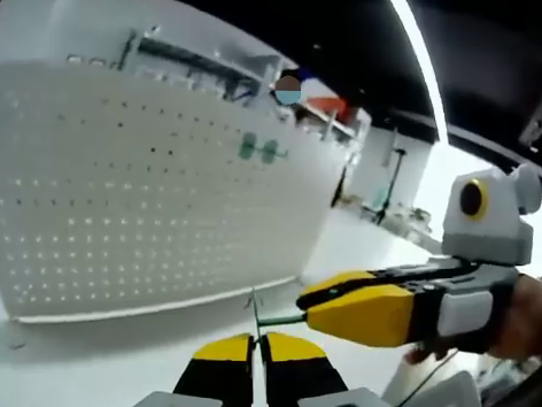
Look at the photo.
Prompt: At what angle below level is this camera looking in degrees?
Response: Roughly 13°.

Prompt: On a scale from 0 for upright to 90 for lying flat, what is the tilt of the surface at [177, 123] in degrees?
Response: Roughly 0°.

